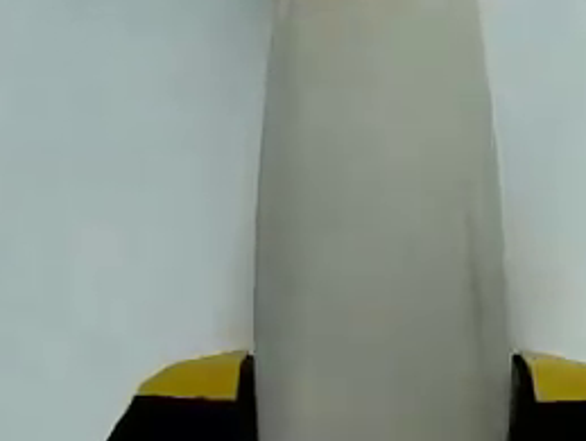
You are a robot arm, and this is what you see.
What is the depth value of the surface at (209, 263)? About 0.148 metres.
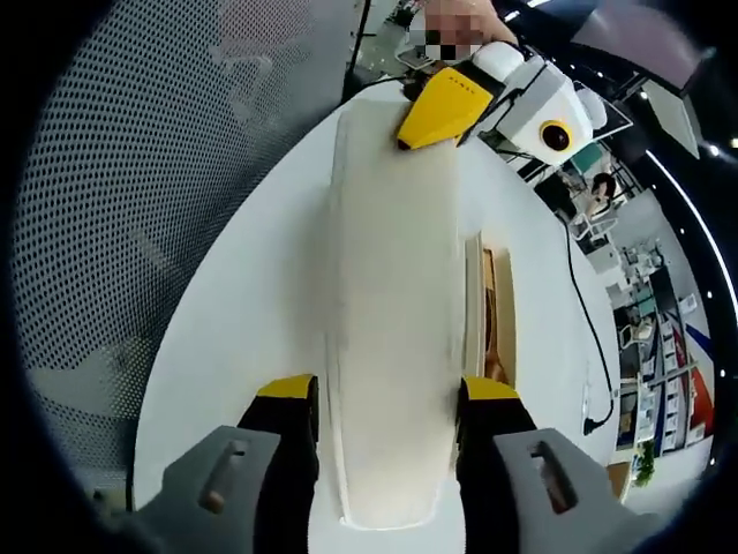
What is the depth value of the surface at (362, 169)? About 0.094 metres.
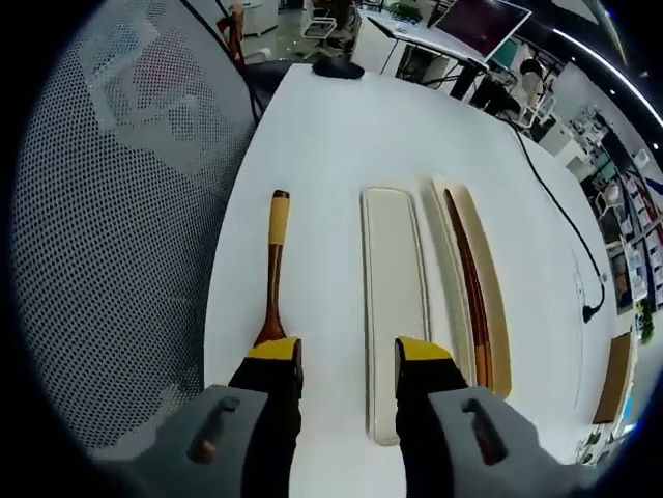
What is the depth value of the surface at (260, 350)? About 0.089 metres.
